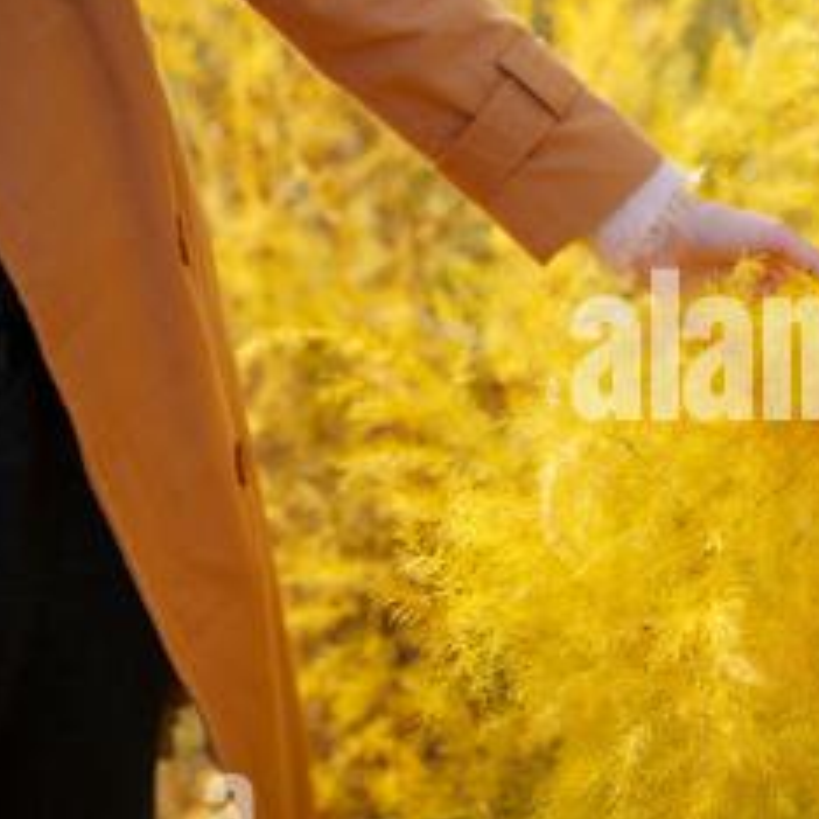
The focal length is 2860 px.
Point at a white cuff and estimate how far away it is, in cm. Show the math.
Position in the image: (638, 218)
Opposite edges: (607, 264), (677, 169)
Span in pixels = sqrt((677 - 607)^2 + (264 - 169)^2) = 118 px
Physical span: about 7.5 cm
Distance = focal length * physical span / span in pixels = 2860 * 7.5 / 118 = 181.8 cm
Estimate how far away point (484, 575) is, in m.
1.798
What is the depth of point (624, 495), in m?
1.785
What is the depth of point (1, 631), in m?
1.855
